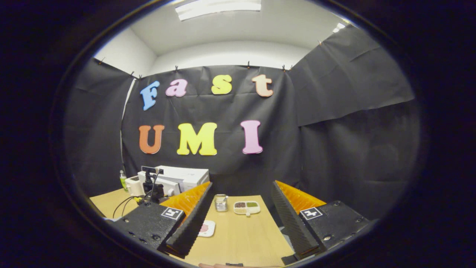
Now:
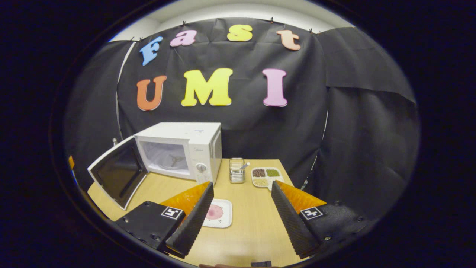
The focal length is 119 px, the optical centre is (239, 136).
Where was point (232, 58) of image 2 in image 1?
[216, 112]
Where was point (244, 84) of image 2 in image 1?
[227, 136]
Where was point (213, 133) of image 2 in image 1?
[202, 175]
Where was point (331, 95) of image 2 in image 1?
[303, 134]
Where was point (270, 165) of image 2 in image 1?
[250, 199]
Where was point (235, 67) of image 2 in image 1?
[219, 121]
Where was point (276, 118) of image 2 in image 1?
[255, 163]
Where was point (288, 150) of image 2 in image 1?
[268, 187]
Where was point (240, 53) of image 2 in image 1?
[222, 106]
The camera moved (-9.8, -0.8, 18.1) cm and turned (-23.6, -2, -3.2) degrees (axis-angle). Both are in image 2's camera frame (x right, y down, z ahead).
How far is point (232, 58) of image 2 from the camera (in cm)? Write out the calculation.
Match in image 1: (216, 112)
Lens distortion: too large to triangulate
Depth ≈ 65.9 cm
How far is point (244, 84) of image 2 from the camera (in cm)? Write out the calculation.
Match in image 1: (227, 136)
Lens distortion: too large to triangulate
Depth ≈ 72.8 cm
